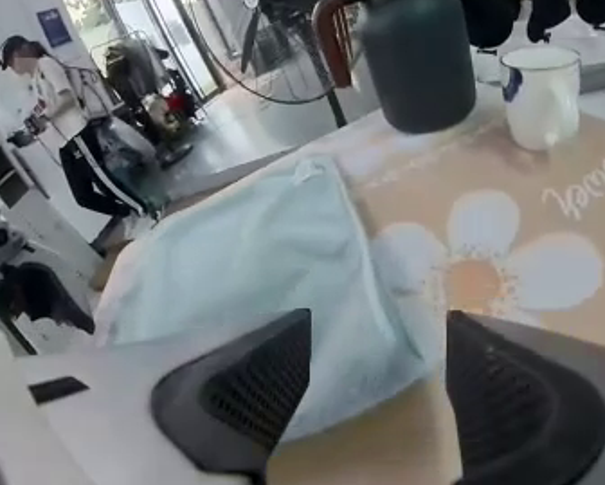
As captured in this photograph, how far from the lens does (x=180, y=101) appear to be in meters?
3.456

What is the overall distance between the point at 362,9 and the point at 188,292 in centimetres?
37.9

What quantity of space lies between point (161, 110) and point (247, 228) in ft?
12.164

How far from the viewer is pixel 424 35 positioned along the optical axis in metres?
0.211

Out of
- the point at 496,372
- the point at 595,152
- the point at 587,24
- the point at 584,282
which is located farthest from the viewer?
the point at 587,24

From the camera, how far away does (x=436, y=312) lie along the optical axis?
172mm

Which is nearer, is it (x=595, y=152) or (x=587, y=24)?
(x=595, y=152)

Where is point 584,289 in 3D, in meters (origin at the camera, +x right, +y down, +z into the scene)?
(0.174, 0.042, 0.119)

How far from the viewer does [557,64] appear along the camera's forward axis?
136mm

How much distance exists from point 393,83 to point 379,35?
0.061 m

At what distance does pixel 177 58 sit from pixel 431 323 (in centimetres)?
514.6

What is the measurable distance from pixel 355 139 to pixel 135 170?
3.262 meters

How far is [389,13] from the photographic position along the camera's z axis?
0.701ft

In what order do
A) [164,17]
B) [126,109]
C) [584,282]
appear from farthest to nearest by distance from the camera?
[164,17]
[126,109]
[584,282]

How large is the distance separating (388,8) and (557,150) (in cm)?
24.1

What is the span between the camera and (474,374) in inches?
2.96

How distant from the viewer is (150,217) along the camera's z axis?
88.42 inches

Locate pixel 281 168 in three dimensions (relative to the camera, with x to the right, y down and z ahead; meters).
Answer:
(-0.034, -0.110, 0.409)

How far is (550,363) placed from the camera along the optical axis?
0.155 feet

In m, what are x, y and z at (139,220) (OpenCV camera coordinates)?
(-1.406, -0.133, 2.297)

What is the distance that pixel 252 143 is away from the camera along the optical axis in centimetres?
206.0

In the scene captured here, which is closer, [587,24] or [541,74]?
[541,74]

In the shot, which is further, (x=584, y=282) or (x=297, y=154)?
(x=297, y=154)
